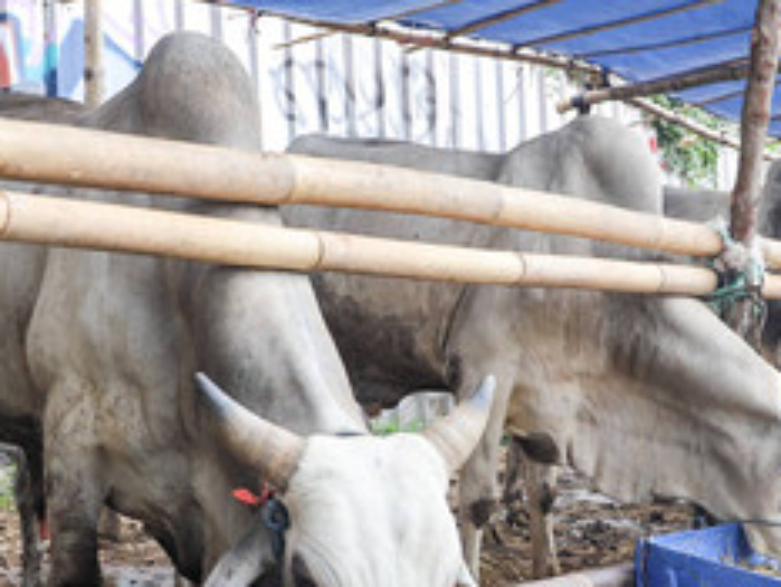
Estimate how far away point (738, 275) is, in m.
4.523
